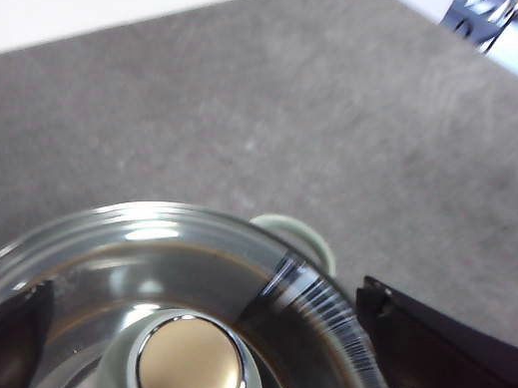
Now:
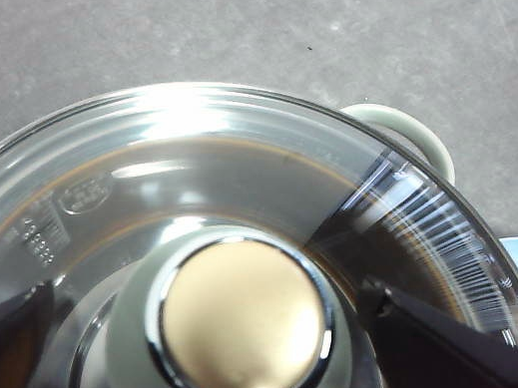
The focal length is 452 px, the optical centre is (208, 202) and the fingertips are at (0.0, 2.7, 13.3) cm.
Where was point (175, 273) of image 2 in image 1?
[148, 338]
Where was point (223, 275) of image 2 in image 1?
[178, 340]
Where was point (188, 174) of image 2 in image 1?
[144, 269]
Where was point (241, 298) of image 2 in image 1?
[190, 355]
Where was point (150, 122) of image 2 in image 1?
[116, 230]
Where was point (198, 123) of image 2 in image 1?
[151, 231]
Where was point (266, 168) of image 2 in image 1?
[202, 263]
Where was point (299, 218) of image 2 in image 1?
[230, 303]
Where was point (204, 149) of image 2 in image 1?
[155, 250]
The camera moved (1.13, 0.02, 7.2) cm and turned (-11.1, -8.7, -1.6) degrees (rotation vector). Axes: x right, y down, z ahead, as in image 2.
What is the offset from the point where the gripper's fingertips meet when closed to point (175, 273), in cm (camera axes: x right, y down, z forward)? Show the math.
Same point in image 1: (148, 338)
Lens distortion: small
With the camera's turn undone = (148, 338) rotated by (11.1, 8.7, 1.6) degrees = (216, 245)
Parallax in x = 216 - 175 = 41 px
Pixels from centre = 216 - 208 = 8 px
Depth = (focal length * move right - pixels from centre * move ahead) / parallax = (452 * 1.13 - 8 * 7.2) / 41 = (510.76 - 57.6) / 41 = 453.16 / 41 = 11.1 cm
Right of the camera = (x - centre x) * depth / focal length = (175 - 208) * 11.1 / 452 = -0.8 cm
Down from the camera = (y - centre y) * depth / focal length = (273 - 202) * 11.1 / 452 = 1.7 cm
From the fingertips = (right, down, depth) - fingertips = (-0.8, 1.7, 11.1) - (0.0, 2.7, 13.3) = (-0.8, -1.0, -2.2) cm
Between the fingers? maybe
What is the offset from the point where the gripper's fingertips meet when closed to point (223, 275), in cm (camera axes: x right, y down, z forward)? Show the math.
Same point in image 1: (178, 340)
Lens distortion: small
With the camera's turn undone = (178, 340) rotated by (11.1, 8.7, 1.6) degrees = (244, 249)
Parallax in y = 249 - 275 = -26 px
Pixels from centre = 249 - 202 = 47 px
Depth = (focal length * move down - pixels from centre * move ahead) / parallax = (452 * 0.02 - 47 * 7.2) / (-26) = (9.04 - 338.4) / (-26) = -329.36 / (-26) = 12.7 cm
Right of the camera = (x - centre x) * depth / focal length = (223 - 208) * 12.7 / 452 = 0.4 cm
Down from the camera = (y - centre y) * depth / focal length = (275 - 202) * 12.7 / 452 = 2.1 cm
From the fingertips = (right, down, depth) - fingertips = (0.4, 2.1, 12.7) - (0.0, 2.7, 13.3) = (0.4, -0.6, -0.6) cm
Between the fingers? yes
